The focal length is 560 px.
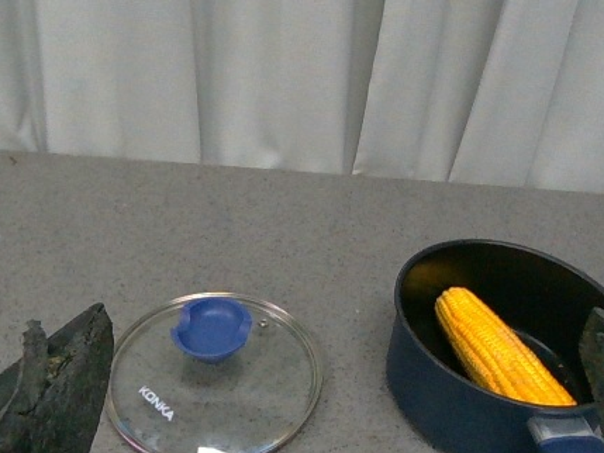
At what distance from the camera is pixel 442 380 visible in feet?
1.185

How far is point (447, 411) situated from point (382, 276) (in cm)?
20.4

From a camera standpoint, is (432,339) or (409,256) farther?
(409,256)

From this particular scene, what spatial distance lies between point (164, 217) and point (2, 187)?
8.20 inches

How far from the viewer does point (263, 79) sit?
0.670 metres

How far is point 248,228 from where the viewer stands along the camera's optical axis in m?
0.619

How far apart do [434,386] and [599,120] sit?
47.5 cm

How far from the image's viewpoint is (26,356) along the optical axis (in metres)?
0.079

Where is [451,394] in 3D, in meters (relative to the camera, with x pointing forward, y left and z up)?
(0.361, -0.095, -0.108)

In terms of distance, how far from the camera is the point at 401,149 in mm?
712

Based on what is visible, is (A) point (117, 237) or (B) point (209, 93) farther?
(B) point (209, 93)

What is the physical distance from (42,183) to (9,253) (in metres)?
0.138

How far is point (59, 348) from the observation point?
0.268ft

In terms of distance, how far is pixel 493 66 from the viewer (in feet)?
2.075

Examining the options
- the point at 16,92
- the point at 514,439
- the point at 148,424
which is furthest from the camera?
the point at 16,92

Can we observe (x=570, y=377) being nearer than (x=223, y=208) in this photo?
Yes

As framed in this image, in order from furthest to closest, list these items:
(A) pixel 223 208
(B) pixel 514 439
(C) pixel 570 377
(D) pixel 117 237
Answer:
(A) pixel 223 208 → (D) pixel 117 237 → (C) pixel 570 377 → (B) pixel 514 439

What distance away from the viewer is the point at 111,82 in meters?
0.676

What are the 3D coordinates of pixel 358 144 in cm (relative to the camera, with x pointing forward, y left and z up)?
(71.0, -7.1, 10.4)

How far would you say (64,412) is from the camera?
3.12 inches

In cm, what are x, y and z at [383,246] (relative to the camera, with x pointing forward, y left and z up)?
(60.8, -8.8, -2.2)

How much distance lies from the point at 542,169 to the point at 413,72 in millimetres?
227

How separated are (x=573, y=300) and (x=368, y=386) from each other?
175 mm
